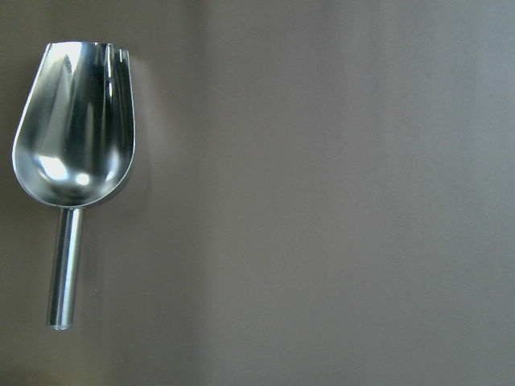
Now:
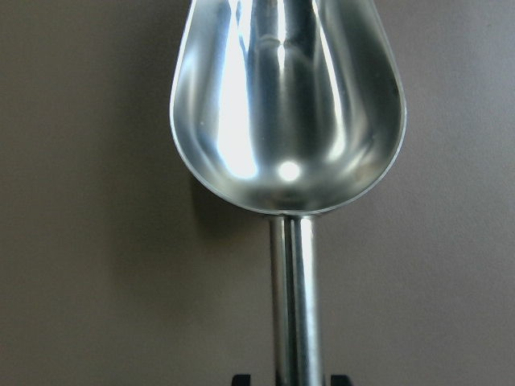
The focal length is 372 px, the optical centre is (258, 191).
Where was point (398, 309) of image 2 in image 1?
[154, 258]
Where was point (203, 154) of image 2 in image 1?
[32, 167]
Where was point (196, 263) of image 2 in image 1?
[44, 221]
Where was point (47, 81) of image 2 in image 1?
out of view
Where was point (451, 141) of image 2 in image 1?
[195, 166]
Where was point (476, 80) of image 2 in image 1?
[215, 130]
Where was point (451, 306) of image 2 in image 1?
[183, 259]
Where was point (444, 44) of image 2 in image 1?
[198, 107]
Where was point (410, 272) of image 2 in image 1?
[163, 238]
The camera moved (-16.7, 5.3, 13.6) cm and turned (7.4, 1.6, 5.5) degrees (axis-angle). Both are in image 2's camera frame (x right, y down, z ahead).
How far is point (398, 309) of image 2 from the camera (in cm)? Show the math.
In image 1: (154, 258)
Lens distortion: small
Corrected for the turn = (154, 258) rotated by (-7.4, -1.6, -5.5) degrees = (148, 321)
Disparity in x = 148 - 398 = -250 px
Pixels from centre = 148 - 258 = -110 px
Depth = (focal length * move right - pixels from centre * move ahead) / disparity = (372 * (-16.7) - (-110) * 13.6) / (-250) = (-6212.4 - (-1496)) / (-250) = -4716.4 / (-250) = 18.9 cm
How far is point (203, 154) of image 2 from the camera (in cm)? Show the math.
In image 1: (32, 167)
Lens distortion: small
Corrected for the turn = (32, 167) rotated by (-7.4, -1.6, -5.5) degrees = (18, 238)
Disparity in x = 18 - 203 = -185 px
Pixels from centre = 18 - 258 = -240 px
Depth = (focal length * move right - pixels from centre * move ahead) / disparity = (372 * (-16.7) - (-240) * 13.6) / (-185) = (-6212.4 - (-3264)) / (-185) = -2948.4 / (-185) = 15.9 cm
